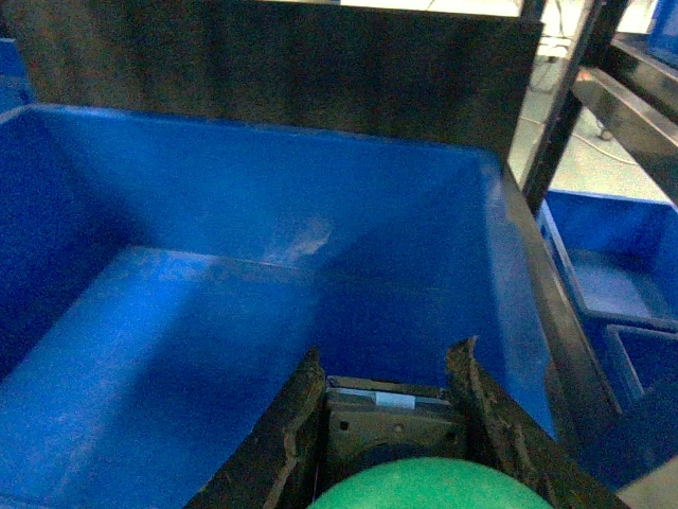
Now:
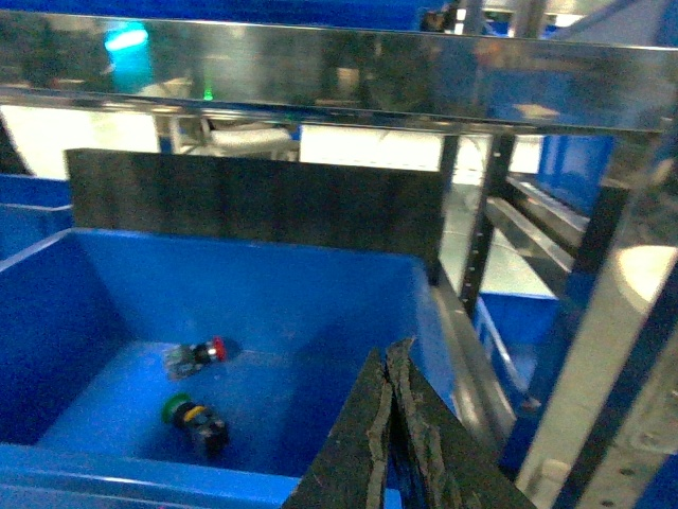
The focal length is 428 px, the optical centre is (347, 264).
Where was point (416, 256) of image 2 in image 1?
[488, 150]
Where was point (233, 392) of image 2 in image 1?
[243, 316]
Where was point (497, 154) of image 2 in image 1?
[603, 4]
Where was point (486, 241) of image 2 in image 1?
[565, 128]
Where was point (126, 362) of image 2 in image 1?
[121, 272]
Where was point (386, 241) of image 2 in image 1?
[444, 127]
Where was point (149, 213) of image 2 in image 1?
[125, 83]
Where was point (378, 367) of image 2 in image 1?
on the gripper
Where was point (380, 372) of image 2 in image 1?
on the gripper
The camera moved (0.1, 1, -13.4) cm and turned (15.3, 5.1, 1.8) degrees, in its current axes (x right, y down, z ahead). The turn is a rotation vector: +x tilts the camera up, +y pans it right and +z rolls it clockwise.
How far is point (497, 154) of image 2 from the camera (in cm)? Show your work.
In image 1: (603, 4)
Lens distortion: small
With the camera's turn undone = (603, 4) rotated by (-15.3, -5.1, -1.8) degrees = (524, 143)
Parallax in x = 524 - 497 = 27 px
Pixels from centre = 524 - 347 = 177 px
Depth = (focal length * move right - pixels from centre * move ahead) / parallax = (428 * 0.1 - 177 * (-13.4)) / 27 = (42.8 - (-2371.8)) / 27 = 2414.6 / 27 = 89.4 cm
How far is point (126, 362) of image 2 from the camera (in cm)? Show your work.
In image 1: (121, 272)
Lens distortion: small
With the camera's turn undone = (121, 272) rotated by (-15.3, -5.1, -1.8) degrees = (60, 402)
Parallax in x = 60 - 126 = -66 px
Pixels from centre = 60 - 347 = -287 px
Depth = (focal length * move right - pixels from centre * move ahead) / parallax = (428 * 0.1 - (-287) * (-13.4)) / (-66) = (42.8 - 3845.8) / (-66) = -3803 / (-66) = 57.6 cm
